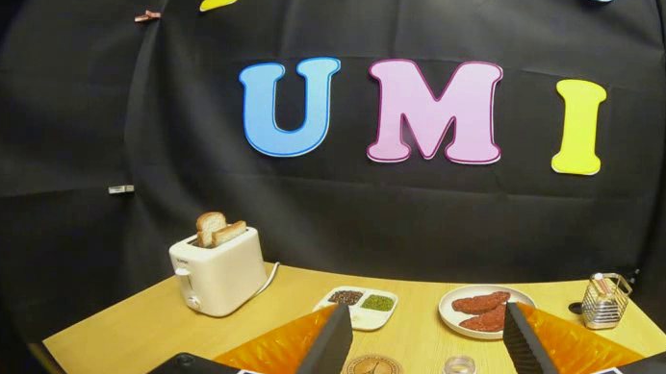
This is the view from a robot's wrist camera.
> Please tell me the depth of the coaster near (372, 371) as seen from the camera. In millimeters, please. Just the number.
389
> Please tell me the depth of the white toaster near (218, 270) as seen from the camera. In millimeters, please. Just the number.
588
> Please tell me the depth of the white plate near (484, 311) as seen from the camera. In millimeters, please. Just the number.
529
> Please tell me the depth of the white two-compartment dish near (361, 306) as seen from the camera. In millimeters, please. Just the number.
614
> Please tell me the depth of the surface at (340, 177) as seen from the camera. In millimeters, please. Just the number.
852
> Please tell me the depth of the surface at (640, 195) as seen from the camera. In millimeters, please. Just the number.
587
